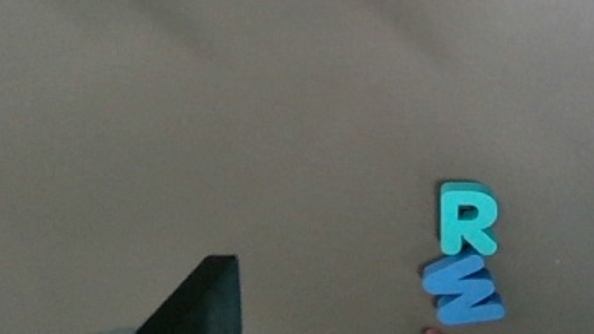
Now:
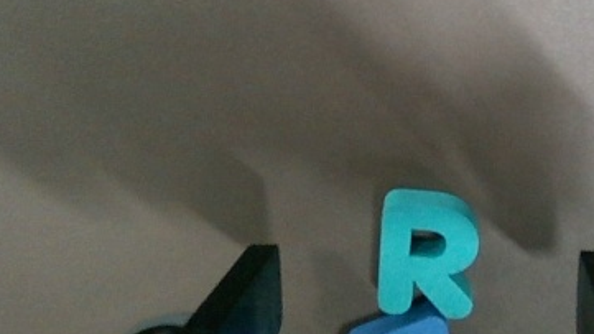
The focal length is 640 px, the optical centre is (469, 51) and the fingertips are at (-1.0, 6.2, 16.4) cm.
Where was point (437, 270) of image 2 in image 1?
[475, 227]
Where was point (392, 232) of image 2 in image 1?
[446, 207]
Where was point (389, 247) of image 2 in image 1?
[445, 216]
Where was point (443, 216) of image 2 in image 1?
[476, 196]
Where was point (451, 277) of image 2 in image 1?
[483, 230]
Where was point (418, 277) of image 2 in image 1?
[464, 232]
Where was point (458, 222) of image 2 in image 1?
[484, 199]
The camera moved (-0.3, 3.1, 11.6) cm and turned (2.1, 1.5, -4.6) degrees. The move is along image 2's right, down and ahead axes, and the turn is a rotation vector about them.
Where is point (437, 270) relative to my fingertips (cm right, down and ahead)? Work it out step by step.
Same point in image 1: (475, 227)
Lens distortion: small, but the point shifts too little to triangulate reliably
Depth ≈ 16.2 cm
Right of the camera = (x - centre x) × depth / focal length = (437 - 469) × 16.2 / 640 = -0.8 cm
Down from the camera = (y - centre y) × depth / focal length = (270 - 51) × 16.2 / 640 = 5.5 cm
Offset = (right, down, depth) - fingertips = (-0.8, 5.5, 16.2) - (-1.0, 6.2, 16.4) = (0.2, -0.7, -0.2) cm
Between the fingers? yes
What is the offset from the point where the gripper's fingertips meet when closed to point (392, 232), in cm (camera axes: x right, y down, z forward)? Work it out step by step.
Same point in image 1: (446, 207)
Lens distortion: small, but the point shifts too little to triangulate reliably
Depth ≈ 15.9 cm
Right of the camera = (x - centre x) × depth / focal length = (392 - 469) × 15.9 / 640 = -1.9 cm
Down from the camera = (y - centre y) × depth / focal length = (232 - 51) × 15.9 / 640 = 4.5 cm
Offset = (right, down, depth) - fingertips = (-1.9, 4.5, 15.9) - (-1.0, 6.2, 16.4) = (-0.9, -1.7, -0.5) cm
Between the fingers? maybe
